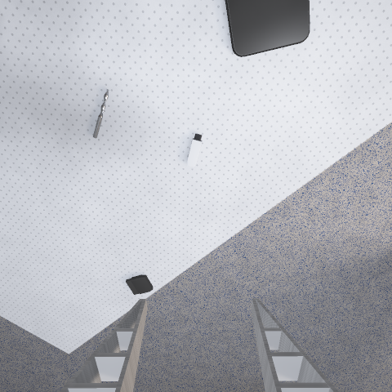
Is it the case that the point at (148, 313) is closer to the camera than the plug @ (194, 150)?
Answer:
nope
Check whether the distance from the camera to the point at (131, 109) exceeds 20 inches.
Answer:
nope
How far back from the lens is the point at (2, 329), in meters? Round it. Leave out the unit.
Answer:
1.51
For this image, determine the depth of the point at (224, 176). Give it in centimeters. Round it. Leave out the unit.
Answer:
35
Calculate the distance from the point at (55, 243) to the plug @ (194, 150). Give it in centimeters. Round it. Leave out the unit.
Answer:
25
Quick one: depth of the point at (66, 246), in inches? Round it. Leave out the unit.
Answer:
16
